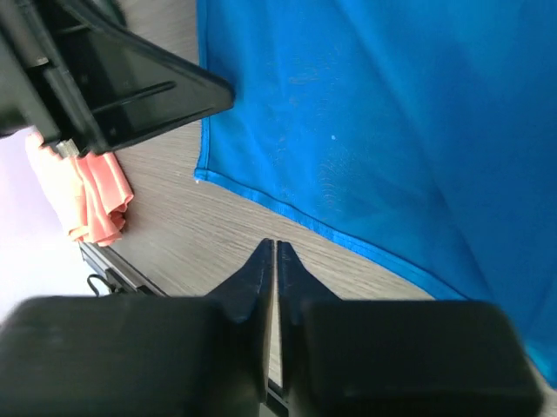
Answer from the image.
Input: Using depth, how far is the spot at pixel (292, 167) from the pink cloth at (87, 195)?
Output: 35.1cm
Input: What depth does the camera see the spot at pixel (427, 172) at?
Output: 14.6cm
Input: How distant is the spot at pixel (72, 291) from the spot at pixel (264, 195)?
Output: 76.6cm
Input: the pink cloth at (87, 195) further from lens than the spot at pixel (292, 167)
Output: yes
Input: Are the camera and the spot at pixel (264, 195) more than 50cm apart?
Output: no
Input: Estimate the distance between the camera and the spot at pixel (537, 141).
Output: 11.6cm
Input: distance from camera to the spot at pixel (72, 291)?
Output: 79.4cm
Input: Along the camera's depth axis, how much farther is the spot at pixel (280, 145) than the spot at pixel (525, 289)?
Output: 7.6cm
